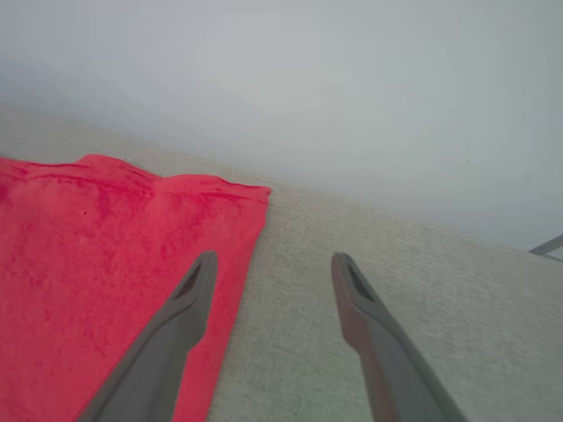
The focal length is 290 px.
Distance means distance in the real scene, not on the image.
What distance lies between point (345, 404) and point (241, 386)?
0.062 metres

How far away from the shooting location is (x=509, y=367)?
0.196m

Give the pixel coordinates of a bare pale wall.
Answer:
(305, 88)

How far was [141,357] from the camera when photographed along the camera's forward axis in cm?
6.5

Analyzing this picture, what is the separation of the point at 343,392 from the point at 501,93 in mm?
265

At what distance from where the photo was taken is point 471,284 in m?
0.223

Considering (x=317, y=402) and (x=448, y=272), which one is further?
(x=448, y=272)

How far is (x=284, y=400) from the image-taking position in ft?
0.543

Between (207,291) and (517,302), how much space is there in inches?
9.46

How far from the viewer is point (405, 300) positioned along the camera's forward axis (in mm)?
211

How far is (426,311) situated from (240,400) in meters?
0.137

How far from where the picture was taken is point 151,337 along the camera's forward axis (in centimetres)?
7.0

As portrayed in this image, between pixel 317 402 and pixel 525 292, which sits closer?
pixel 317 402

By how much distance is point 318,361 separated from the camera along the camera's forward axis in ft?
0.589

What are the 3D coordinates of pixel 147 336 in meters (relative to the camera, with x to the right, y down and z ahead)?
(-0.032, 0.031, 0.069)

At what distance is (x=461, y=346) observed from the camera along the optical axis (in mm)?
199

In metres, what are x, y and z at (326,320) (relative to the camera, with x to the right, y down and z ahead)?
(0.030, 0.072, 0.194)
